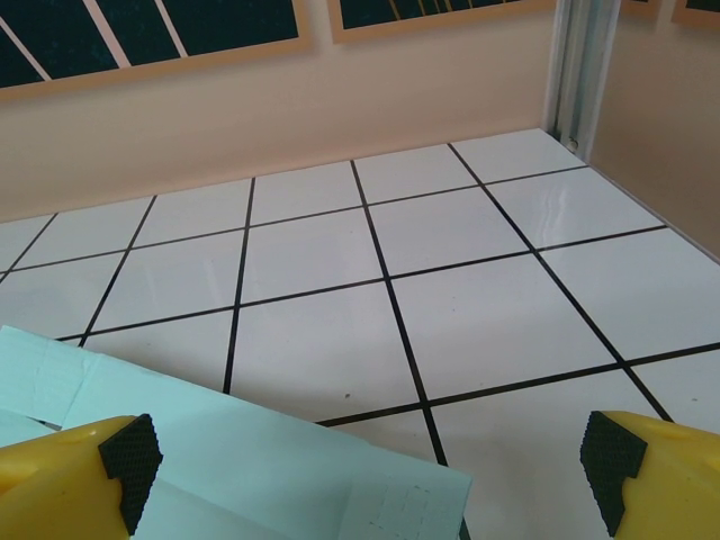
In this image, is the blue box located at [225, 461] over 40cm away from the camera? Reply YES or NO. NO
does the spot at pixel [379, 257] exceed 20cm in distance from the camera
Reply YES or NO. YES
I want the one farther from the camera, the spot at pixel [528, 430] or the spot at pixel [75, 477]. spot at pixel [528, 430]
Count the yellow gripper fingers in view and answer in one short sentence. There are two yellow gripper fingers.
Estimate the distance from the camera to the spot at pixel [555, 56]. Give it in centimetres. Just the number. 45.0
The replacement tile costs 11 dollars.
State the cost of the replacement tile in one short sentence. The replacement tile costs 11 dollars.
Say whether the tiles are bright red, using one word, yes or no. No
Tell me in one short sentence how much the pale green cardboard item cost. I can't tell its cost from the photo.
